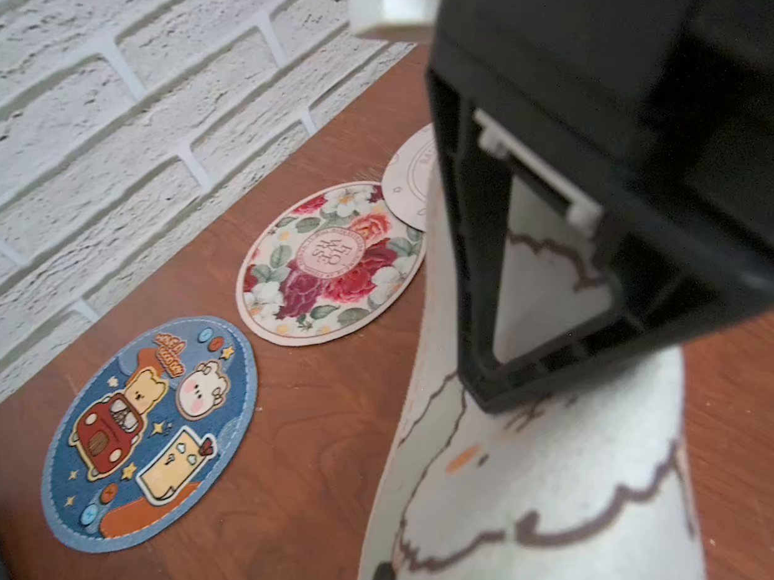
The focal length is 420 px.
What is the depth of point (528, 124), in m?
0.061
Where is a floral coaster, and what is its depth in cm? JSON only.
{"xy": [331, 265], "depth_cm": 36.4}
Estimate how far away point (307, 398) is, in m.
0.296
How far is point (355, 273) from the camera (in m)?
0.349
